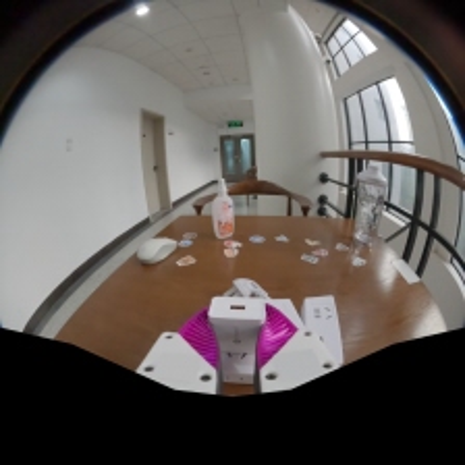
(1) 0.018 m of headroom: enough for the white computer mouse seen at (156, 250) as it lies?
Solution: No.
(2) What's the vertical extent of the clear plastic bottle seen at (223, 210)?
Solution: 0.133 m.
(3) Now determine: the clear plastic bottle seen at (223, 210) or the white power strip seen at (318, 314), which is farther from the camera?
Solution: The clear plastic bottle.
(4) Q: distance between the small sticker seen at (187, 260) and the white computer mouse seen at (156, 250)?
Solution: 0.070 m.
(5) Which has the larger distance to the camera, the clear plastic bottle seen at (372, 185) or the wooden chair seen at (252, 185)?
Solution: The wooden chair.
